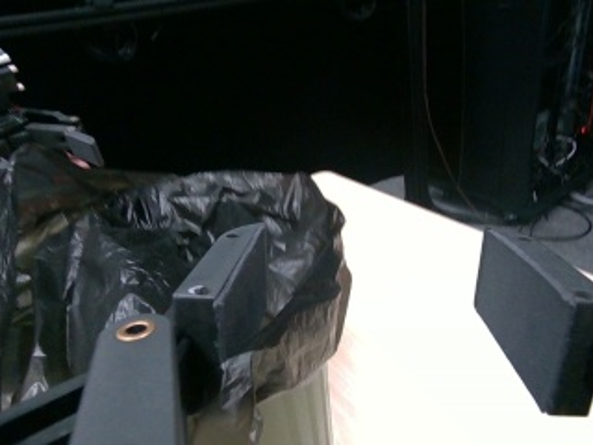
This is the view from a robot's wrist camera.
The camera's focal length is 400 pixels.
<question>Find the difference in distance from the camera, point (408, 351) versus point (567, 390).</question>
<answer>323 millimetres</answer>
<question>Kindly provide the distance between point (378, 52) and point (408, 351).</question>
<answer>1406 millimetres</answer>
<question>What depth would a depth sensor at the camera report for point (121, 39)?</question>
<answer>1104 millimetres</answer>
<question>what is distance of point (543, 425) to the camera</question>
<answer>301 millimetres</answer>
<question>How much distance separates the camera from point (378, 52)?</question>
<answer>1537 millimetres</answer>
<question>From where this photo was taken, how far away is point (462, 419)?</question>
<answer>319 millimetres</answer>
<question>Can you tell how far point (551, 47) is from the camera?</question>
<answer>1523 millimetres</answer>
